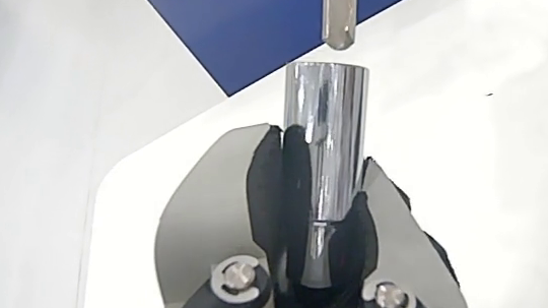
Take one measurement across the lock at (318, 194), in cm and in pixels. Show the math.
True size ≈ 5.0 cm
Edge pixels: (313, 285), (327, 62)
Size in pixels = sqrt((327 - 313)^2 + (285 - 62)^2) = 223 px
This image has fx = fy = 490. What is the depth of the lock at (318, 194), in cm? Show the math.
Distance from the camera = focal length * true size / size in pixels = 490 * 5.0 / 223 = 11.0 cm
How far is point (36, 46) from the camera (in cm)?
291.8
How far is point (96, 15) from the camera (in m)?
2.733
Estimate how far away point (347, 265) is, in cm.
10.9
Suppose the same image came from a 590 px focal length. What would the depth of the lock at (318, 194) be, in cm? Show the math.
Distance from the camera = focal length * true size / size in pixels = 590 * 5.0 / 223 = 13.2 cm
